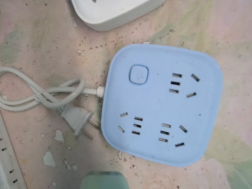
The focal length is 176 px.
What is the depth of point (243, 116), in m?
0.168
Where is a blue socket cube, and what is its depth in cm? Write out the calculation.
Pixel: (161, 105)
Edges: (104, 90), (216, 116)
Span in pixels = sqrt((216 - 104)**2 + (116 - 90)**2) = 115 px
Actual span ~ 10.0 cm
Depth = focal length * actual span / span in pixels = 176 * 10.0 / 115 = 15.3 cm
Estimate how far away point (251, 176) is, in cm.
17.1
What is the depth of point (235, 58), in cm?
16.5
